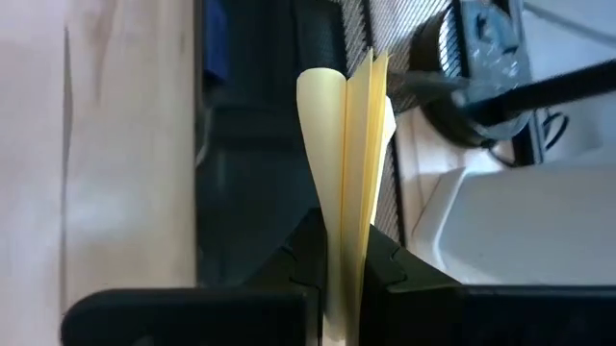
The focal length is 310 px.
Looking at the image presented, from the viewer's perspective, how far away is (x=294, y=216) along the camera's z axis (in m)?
0.192

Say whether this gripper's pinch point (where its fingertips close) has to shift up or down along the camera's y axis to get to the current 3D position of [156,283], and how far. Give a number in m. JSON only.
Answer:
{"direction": "down", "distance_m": 0.038}

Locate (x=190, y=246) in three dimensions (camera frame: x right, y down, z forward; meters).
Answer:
(-0.061, 0.040, 0.164)

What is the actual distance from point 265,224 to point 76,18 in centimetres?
14.4

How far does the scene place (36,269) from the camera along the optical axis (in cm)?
13.6

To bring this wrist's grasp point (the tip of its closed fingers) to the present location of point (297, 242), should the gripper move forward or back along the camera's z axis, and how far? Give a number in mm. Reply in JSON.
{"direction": "back", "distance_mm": 31}

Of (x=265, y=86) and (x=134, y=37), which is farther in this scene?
(x=265, y=86)

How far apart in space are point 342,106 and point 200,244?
11.6 cm

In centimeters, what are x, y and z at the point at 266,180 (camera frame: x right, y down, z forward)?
(-2.4, 0.6, 18.7)

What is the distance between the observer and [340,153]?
0.090 metres

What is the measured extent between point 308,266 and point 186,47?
0.524ft

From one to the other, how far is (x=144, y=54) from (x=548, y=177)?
0.236 meters

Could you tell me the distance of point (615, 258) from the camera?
13.2 cm

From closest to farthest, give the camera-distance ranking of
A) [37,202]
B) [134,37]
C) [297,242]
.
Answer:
1. [297,242]
2. [37,202]
3. [134,37]

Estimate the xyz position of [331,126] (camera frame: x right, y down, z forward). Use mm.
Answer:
(7, -13, 91)

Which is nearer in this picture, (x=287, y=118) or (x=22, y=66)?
(x=22, y=66)

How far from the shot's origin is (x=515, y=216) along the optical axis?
182 millimetres

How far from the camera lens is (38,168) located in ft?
0.462

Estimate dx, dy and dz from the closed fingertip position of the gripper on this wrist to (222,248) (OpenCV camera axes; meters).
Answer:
(-0.056, 0.024, 0.062)

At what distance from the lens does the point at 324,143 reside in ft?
0.300

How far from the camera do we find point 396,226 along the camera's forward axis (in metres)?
0.229

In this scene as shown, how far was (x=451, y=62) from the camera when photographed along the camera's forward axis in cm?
24.2

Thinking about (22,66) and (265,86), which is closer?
(22,66)

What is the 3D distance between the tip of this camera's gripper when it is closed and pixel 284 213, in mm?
84

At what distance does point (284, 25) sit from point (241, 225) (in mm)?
133

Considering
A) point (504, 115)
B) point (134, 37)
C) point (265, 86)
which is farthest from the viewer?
point (504, 115)

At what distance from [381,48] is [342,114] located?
0.184m
